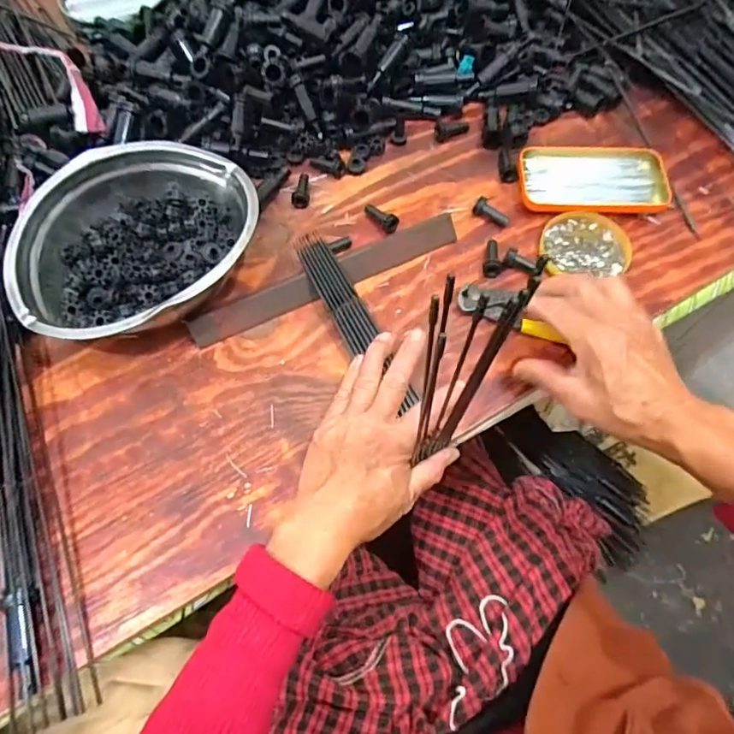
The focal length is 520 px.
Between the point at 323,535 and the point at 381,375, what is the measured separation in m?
0.137

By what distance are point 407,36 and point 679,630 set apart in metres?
1.169

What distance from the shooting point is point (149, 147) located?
18.54 inches

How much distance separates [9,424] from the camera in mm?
416

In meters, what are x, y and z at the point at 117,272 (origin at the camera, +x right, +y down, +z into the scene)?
(-0.222, -0.084, 0.460)

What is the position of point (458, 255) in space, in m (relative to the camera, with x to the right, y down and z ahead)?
(0.090, -0.109, 0.504)

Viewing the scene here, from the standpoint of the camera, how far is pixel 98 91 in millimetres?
546

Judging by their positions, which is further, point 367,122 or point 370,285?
point 367,122

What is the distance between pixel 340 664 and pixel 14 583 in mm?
277

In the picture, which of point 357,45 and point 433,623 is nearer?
point 433,623

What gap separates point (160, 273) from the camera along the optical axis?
0.464 metres

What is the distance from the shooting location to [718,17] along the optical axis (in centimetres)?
54.7

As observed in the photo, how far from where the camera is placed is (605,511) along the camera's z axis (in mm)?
1118

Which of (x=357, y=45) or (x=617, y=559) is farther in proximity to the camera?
(x=617, y=559)

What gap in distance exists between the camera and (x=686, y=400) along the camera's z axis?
0.346 metres

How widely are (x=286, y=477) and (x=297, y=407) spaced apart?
2.34 inches

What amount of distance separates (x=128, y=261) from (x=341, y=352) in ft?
0.681

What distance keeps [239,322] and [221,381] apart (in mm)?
59

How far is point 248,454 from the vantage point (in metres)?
0.422

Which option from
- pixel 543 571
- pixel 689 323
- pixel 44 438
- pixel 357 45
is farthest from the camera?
pixel 689 323

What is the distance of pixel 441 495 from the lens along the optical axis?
59.0 centimetres

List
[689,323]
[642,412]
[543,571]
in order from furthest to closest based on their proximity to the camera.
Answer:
[689,323] → [543,571] → [642,412]

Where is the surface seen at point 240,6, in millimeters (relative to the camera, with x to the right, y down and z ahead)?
(-135, -387, 554)
